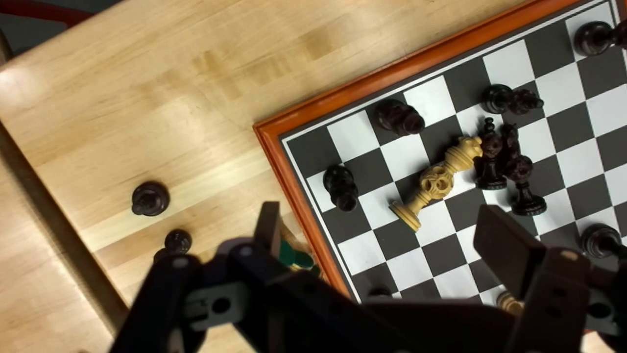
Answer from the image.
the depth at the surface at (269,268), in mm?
104 mm

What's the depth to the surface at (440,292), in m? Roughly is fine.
0.39 m

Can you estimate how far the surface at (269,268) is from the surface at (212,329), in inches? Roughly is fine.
14 in

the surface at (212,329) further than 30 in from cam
No

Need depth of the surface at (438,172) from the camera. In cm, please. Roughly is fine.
34 cm

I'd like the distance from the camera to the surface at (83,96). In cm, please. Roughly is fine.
35 cm

